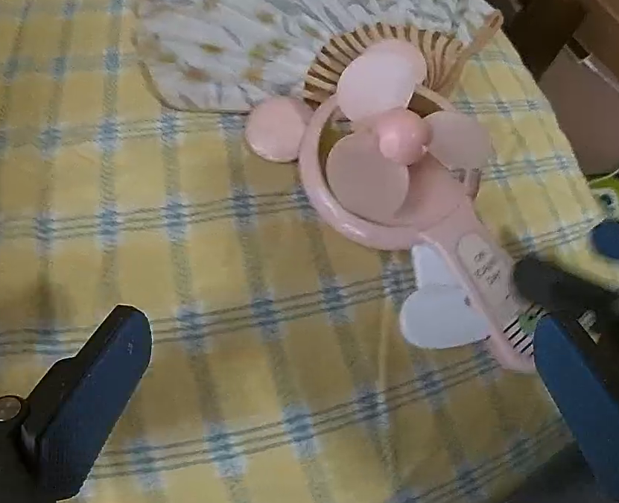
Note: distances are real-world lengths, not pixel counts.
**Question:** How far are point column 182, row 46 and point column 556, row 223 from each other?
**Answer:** 27 centimeters

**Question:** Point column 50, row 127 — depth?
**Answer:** 21 centimeters

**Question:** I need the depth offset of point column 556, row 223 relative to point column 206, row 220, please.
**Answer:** 6 centimeters

